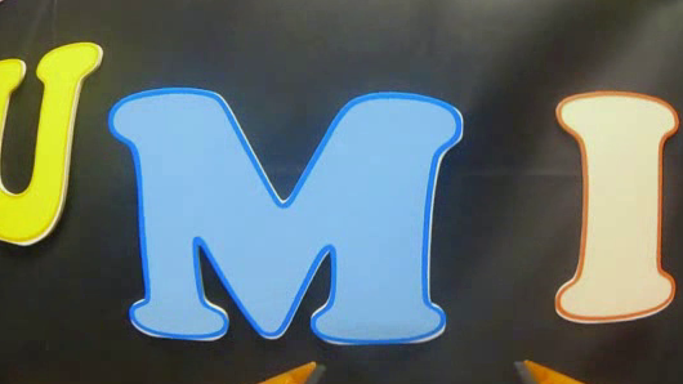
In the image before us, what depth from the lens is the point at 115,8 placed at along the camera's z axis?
405 mm

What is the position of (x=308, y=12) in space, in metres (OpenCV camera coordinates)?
(-0.041, -0.209, 0.390)

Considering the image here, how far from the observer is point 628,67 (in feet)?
1.175

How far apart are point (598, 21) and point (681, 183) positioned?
0.235 m

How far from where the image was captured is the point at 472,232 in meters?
0.372

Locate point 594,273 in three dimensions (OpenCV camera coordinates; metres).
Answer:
(0.258, 0.098, 0.360)

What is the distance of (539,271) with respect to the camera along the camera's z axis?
14.45 inches

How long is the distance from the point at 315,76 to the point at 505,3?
0.731ft

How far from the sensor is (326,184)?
0.380 metres

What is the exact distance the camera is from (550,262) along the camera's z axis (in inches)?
14.40

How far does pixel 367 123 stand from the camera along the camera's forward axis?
1.244 ft

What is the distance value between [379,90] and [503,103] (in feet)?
0.401

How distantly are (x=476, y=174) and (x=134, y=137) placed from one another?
352mm

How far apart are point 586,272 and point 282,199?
0.317m

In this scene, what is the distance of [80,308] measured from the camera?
401 mm

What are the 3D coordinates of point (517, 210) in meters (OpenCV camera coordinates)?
(0.168, 0.020, 0.370)

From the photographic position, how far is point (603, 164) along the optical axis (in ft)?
1.181

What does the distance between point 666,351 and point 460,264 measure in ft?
1.023
